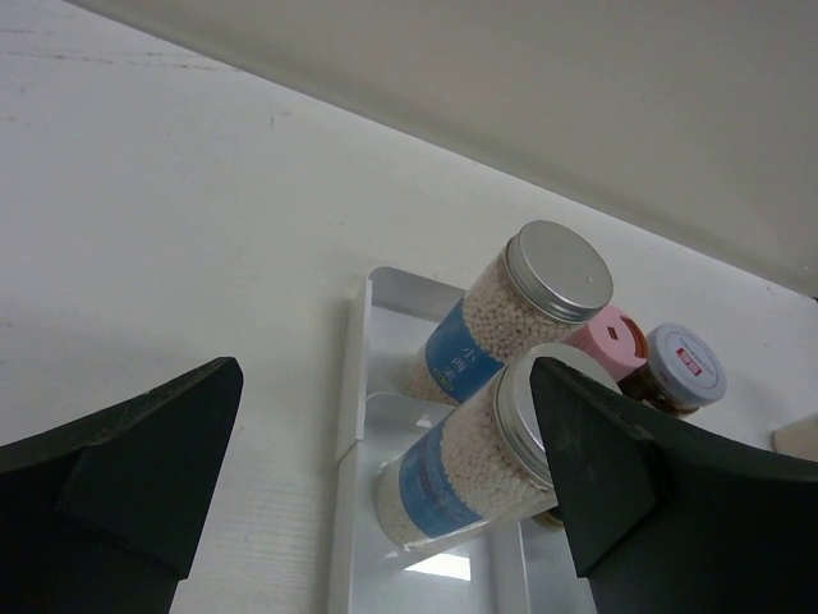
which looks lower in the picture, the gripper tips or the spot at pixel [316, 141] the gripper tips
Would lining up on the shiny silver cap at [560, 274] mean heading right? yes
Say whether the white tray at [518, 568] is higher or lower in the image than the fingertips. lower
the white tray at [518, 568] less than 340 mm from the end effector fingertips yes
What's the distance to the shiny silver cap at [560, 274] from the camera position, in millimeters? 244
